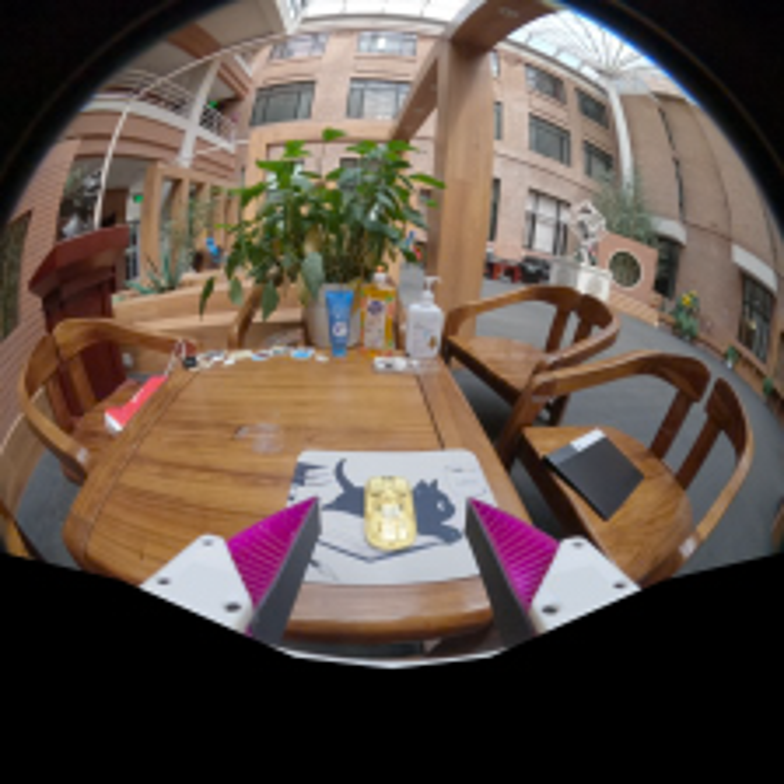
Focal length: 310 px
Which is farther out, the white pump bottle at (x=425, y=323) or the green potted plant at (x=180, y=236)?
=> green potted plant
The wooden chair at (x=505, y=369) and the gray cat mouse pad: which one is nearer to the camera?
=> gray cat mouse pad
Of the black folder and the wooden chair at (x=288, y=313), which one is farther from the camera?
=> wooden chair
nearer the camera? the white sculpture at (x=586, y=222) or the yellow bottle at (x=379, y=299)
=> yellow bottle
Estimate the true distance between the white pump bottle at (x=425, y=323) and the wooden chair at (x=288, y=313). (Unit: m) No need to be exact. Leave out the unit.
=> 1.29
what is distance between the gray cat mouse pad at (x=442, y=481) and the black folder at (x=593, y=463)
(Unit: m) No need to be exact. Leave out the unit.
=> 0.52
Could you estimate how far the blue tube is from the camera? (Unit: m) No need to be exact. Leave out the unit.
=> 0.69
